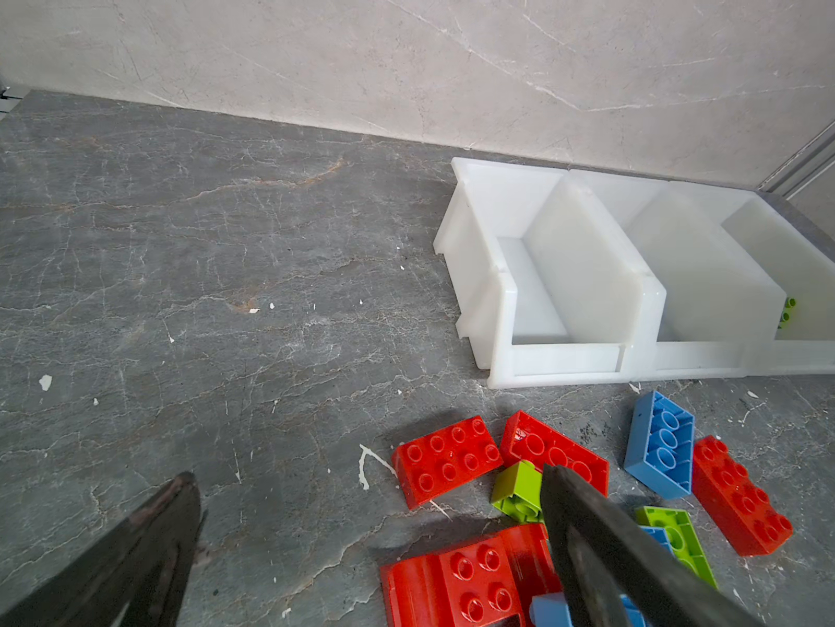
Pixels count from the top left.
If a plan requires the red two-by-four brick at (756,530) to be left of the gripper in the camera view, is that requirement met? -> no
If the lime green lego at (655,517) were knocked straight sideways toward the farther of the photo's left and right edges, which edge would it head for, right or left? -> left
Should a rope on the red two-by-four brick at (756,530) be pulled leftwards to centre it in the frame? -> yes
